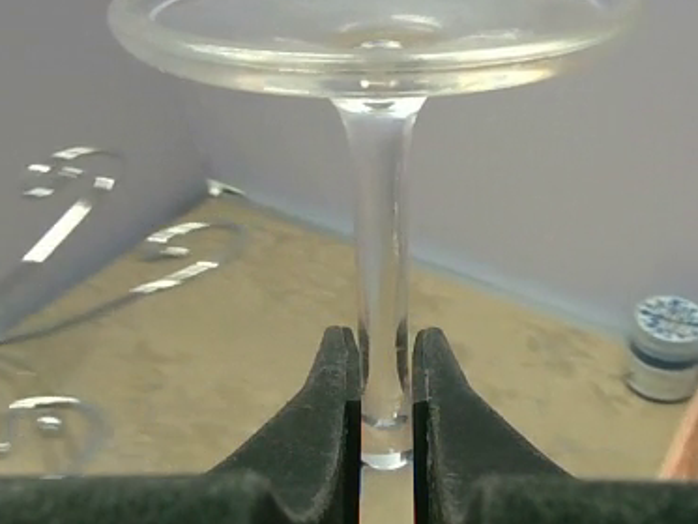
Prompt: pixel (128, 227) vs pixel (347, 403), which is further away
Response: Pixel (128, 227) is more distant.

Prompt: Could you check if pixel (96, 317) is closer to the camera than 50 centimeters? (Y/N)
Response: N

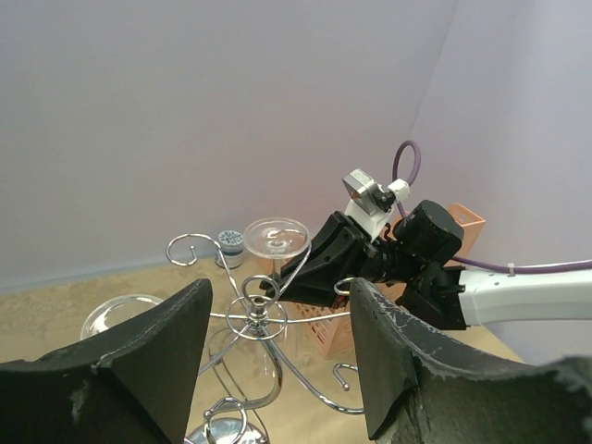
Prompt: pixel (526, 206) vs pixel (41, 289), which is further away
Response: Pixel (526, 206) is more distant.

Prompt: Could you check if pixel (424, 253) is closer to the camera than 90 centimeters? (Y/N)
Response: Y

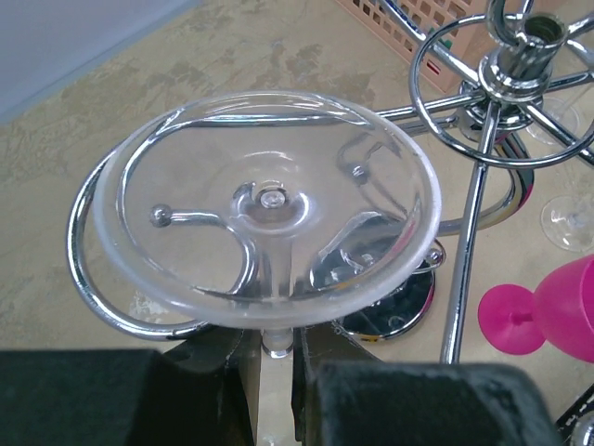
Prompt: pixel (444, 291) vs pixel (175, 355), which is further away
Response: Pixel (444, 291) is more distant.

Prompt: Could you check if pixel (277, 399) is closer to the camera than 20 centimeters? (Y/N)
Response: N

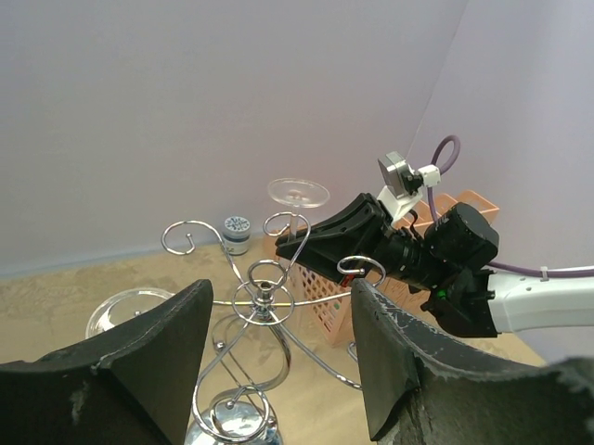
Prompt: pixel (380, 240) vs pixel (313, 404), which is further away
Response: Pixel (313, 404) is more distant.

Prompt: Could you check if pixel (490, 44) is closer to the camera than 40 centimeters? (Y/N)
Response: N

